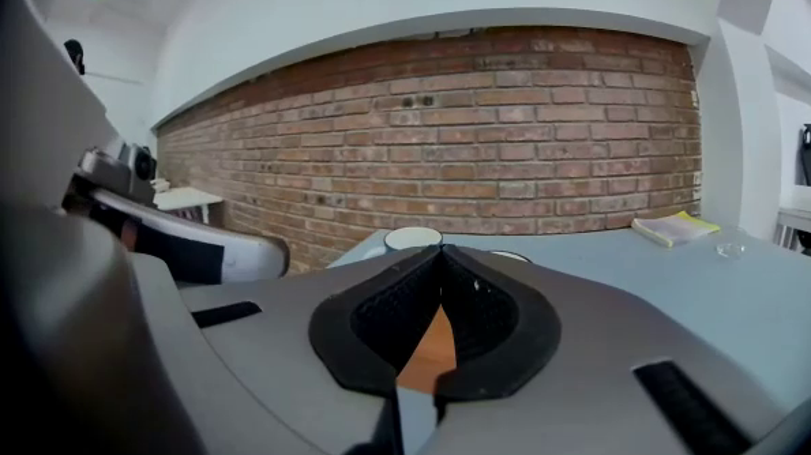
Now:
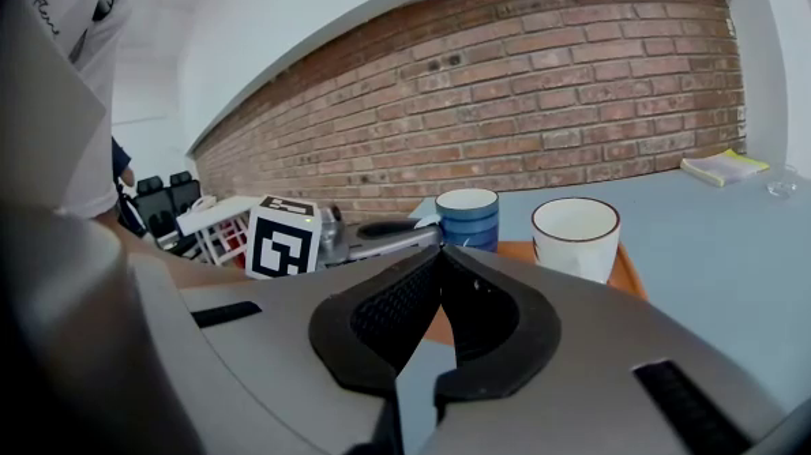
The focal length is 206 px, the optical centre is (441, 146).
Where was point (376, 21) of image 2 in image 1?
[364, 49]
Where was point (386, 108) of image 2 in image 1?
[354, 133]
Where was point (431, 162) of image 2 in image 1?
[389, 195]
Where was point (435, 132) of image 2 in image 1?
[397, 166]
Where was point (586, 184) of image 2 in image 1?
[536, 235]
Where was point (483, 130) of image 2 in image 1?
[443, 171]
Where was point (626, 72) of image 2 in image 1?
[585, 135]
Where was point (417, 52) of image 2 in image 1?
[395, 86]
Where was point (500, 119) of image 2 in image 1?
[461, 163]
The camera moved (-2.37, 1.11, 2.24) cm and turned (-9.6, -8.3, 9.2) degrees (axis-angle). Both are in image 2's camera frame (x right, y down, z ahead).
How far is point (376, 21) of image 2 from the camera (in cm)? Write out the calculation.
Match in image 1: (364, 49)
Lens distortion: too large to triangulate
Depth by eye ≈ 66.7 cm
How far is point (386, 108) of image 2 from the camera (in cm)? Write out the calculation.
Match in image 1: (354, 133)
Lens distortion: small
Corrected for the turn = (354, 133) rotated by (9.6, 8.3, -9.2) degrees = (382, 111)
Parallax in x = 382 − 386 = -4 px, too small to triangulate
Depth by eye ≈ 71.7 cm
